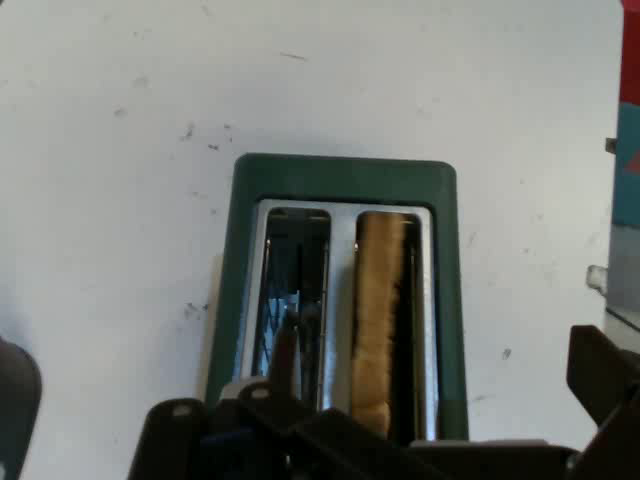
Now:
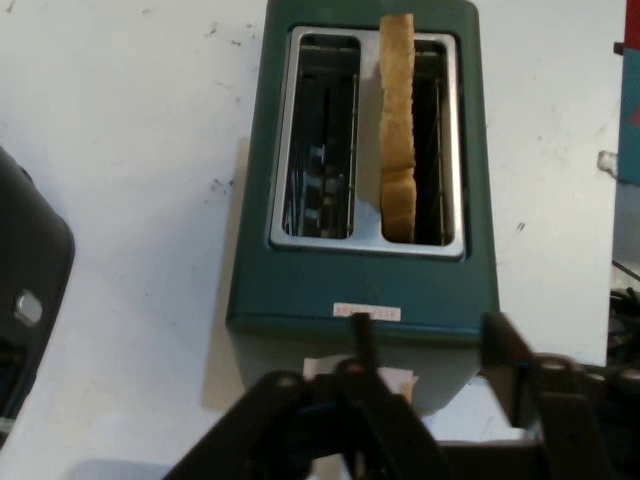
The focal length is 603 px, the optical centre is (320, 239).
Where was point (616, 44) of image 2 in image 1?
[608, 140]
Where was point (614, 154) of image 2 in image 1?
[604, 269]
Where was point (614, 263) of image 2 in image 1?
[609, 311]
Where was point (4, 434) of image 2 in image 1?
out of view
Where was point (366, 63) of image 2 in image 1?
[336, 241]
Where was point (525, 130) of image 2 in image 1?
[511, 242]
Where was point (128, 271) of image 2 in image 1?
[97, 412]
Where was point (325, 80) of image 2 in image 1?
[296, 239]
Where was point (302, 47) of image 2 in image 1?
[270, 217]
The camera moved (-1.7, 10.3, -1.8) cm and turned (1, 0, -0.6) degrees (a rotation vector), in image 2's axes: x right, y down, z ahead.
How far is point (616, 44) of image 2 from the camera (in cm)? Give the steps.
Same point in image 1: (608, 140)
Lens distortion: small
Without the rotation = (608, 140) rotated by (-1, 0, 0.6) degrees = (608, 154)
Shift in y = 154 - 44 = 110 px
Pixels from centre = 154 - 239 = -85 px
Depth = (focal length · move down - pixels from centre · move ahead) / shift = (603 · 10.3 - (-85) · (-1.8)) / 110 = (6210.9 - 153) / 110 = 6057.9 / 110 = 55.1 cm
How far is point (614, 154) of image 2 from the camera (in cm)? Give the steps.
Same point in image 1: (604, 269)
Lens distortion: small
Without the rotation = (604, 269) rotated by (-1, 0, 0.6) degrees = (604, 283)
Shift in y = 283 - 154 = 129 px
Pixels from centre = 283 - 239 = 44 px
Depth = (focal length · move down - pixels from centre · move ahead) / shift = (603 · 10.3 - 44 · (-1.8)) / 129 = (6210.9 - (-79.2)) / 129 = 6290.1 / 129 = 48.8 cm
